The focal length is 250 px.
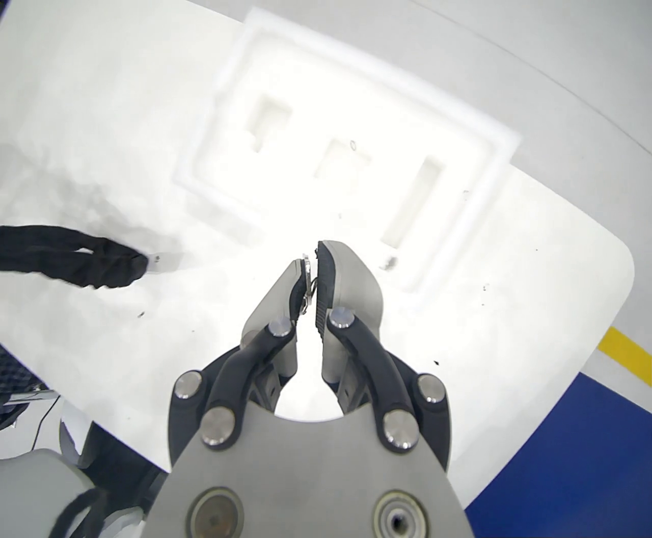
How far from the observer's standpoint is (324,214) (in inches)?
10.26

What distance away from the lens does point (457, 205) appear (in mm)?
245

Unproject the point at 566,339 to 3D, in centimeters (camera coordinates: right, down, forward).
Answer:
(31.0, 10.1, 27.7)

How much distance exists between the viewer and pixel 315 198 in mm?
260

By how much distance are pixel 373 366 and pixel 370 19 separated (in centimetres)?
116.8

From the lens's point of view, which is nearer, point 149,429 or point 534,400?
point 534,400

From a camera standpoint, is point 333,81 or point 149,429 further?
point 149,429

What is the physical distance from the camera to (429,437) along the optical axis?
5.9 centimetres

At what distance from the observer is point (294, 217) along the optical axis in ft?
0.859

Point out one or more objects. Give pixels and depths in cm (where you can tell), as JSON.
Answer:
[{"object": "key", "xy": [307, 286]}, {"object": "foam tray", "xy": [381, 76], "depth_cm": 23.4}]

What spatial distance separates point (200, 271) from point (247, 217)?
0.107m

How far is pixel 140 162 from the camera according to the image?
1.003ft

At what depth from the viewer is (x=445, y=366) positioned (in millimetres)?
294

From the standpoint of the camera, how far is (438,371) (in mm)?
295

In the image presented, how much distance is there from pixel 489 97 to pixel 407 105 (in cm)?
84.9

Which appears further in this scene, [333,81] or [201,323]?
[201,323]

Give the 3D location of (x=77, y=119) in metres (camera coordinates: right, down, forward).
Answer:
(-0.333, -0.191, 0.310)

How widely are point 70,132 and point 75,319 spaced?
0.876 ft
